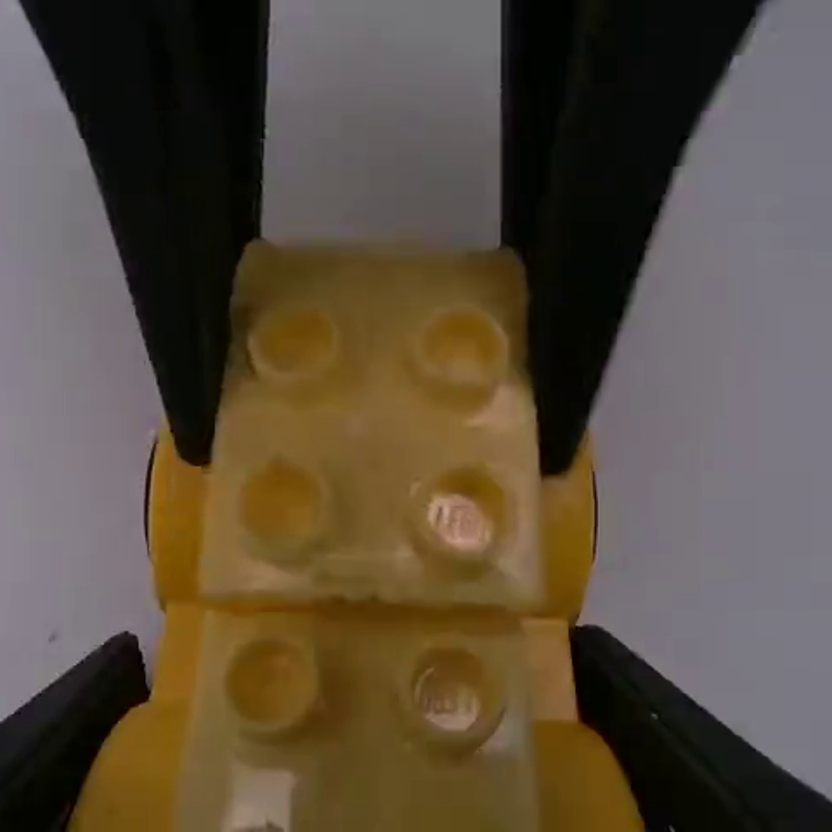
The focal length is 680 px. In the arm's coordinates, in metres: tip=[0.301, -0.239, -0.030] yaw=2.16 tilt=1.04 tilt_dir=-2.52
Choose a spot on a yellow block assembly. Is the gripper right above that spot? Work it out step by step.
Yellow block assembly: pixel (375, 546)
Spot straight below the gripper: (358, 668)
Gap right in the image ≈ 0.004 m
Gap up in the image ≈ 0.003 m
Image right, in the arm's axes = (cos(yaw), sin(yaw)) = (cos(2.16), sin(2.16)) = (-0.556, 0.831)
Image up, in the arm's axes = (-sin(yaw), cos(yaw)) = (-0.831, -0.556)
Move = gap right × image right + gap up × image up = 0.004 × (-0.556, 0.831) + 0.003 × (-0.831, -0.556) = (-0.005, 0.002) m
Target = tip + move = (0.301, -0.239) + (-0.005, 0.002) = (0.296, -0.237) m
Distance to move = √((-0.005)² + 0.002²) = 0.005 m
Lined up (within 0.02 m)? 0.005 < 0.02, so yes
